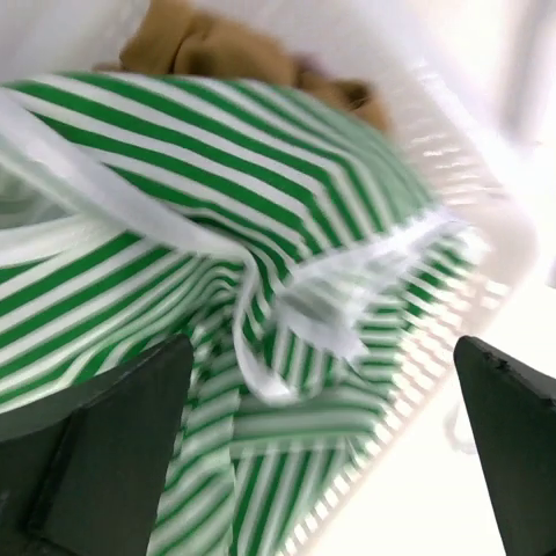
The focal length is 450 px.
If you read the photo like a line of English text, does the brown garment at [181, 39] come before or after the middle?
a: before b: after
a: before

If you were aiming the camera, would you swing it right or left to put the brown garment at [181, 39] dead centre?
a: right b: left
b: left

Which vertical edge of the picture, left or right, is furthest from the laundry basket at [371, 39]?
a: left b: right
a: left

